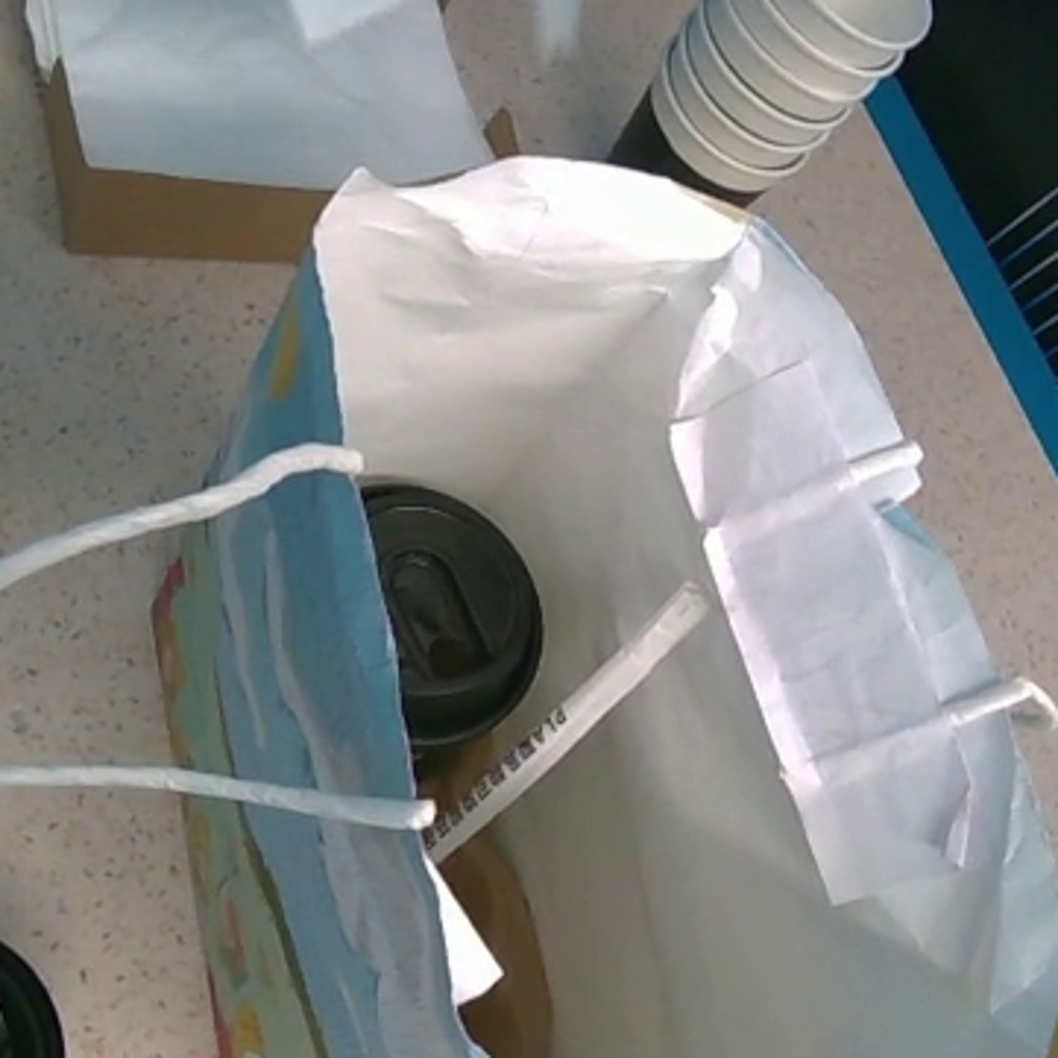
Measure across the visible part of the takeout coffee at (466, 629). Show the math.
Physical size ≈ 7.8 cm
Endpoints: (440, 494), (487, 732)
Size in the image = √((487 − 440)² + (732 − 494)²) = 243 px
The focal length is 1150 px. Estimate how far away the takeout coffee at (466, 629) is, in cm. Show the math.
Depth = focal length × physical size ÷ size in the image = 1150 × 7.8 ÷ 243 = 36.9 cm
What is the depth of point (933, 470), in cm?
68.6
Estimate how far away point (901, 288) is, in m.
0.741
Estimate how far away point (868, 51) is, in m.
0.480
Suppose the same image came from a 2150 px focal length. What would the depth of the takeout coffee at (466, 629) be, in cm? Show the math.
Depth = focal length × physical size ÷ size in the image = 2150 × 7.8 ÷ 243 = 69.0 cm
